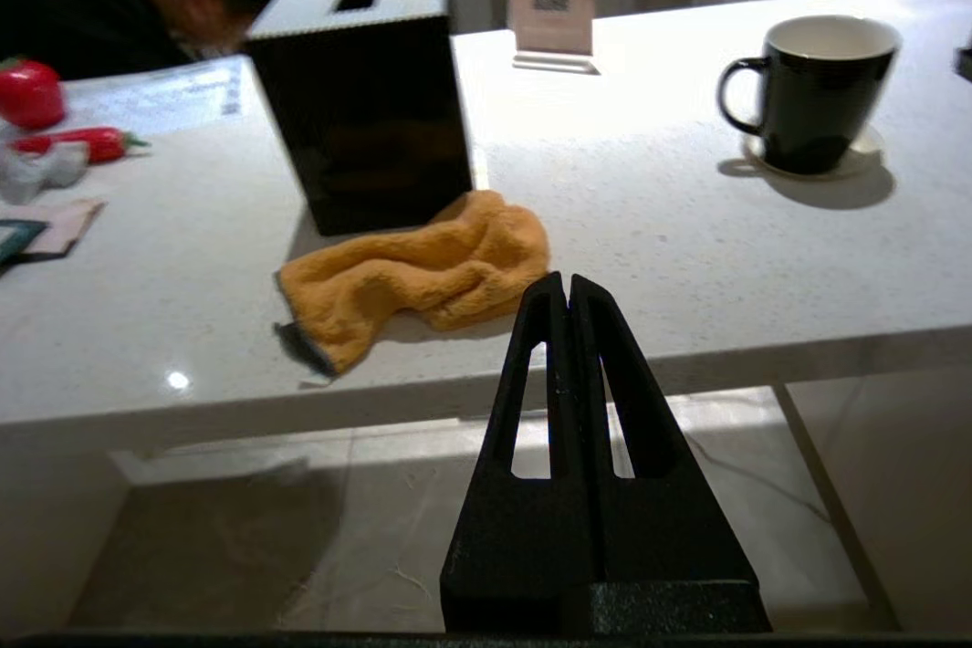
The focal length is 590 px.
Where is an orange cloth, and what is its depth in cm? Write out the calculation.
Pixel: (414, 278)
Edge pixels: (398, 231), (436, 330)
Size in pixels = sqrt((436 - 398)^2 + (330 - 231)^2) = 106 px
Real size ≈ 6.9 cm
Depth = focal length * real size / size in pixels = 590 * 6.9 / 106 = 38.4 cm
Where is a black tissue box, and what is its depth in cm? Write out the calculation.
Pixel: (369, 110)
Edge pixels: (275, 121), (459, 91)
Size in pixels = sqrt((459 - 275)^2 + (121 - 91)^2) = 186 px
Real size ≈ 12.5 cm
Depth = focal length * real size / size in pixels = 590 * 12.5 / 186 = 39.7 cm
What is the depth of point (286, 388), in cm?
35.0
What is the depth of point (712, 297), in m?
0.38
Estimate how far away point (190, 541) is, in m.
1.18
